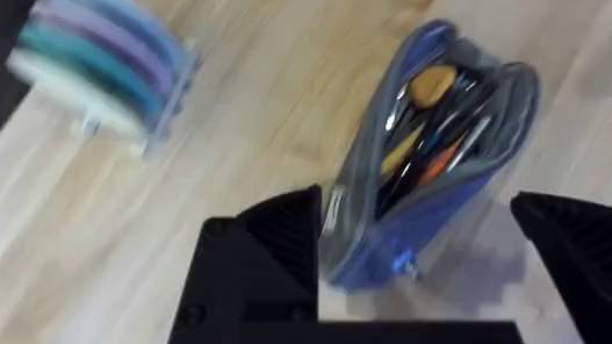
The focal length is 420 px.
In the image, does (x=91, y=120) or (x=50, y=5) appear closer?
(x=50, y=5)

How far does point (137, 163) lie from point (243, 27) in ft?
0.555

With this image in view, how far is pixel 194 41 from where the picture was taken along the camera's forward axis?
43.1cm

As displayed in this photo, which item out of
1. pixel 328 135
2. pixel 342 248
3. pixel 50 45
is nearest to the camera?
pixel 342 248

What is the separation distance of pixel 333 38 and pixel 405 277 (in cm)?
23.2

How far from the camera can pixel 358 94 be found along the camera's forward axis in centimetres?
39.5

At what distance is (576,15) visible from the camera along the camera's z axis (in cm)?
37.8

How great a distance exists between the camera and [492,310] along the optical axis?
0.343 metres

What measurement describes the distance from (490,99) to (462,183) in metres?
0.088

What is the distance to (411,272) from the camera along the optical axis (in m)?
0.342

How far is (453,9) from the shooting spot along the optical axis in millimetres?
396

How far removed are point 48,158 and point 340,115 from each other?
0.293 metres

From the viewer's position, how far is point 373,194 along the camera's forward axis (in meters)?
0.288

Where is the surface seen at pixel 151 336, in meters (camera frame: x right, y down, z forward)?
(-0.137, 0.146, 0.381)

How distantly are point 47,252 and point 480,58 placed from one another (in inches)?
17.01

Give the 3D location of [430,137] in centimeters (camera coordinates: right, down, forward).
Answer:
(10.1, -2.8, 34.0)

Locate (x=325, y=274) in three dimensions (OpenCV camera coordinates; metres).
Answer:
(0.015, 0.077, 0.315)

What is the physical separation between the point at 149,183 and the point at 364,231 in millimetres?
230

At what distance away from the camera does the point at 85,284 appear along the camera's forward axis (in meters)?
0.399

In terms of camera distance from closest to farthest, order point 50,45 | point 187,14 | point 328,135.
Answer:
point 50,45, point 328,135, point 187,14

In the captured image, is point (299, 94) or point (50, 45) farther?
point (299, 94)

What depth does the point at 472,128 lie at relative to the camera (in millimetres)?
324

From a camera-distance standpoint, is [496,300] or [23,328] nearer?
[496,300]
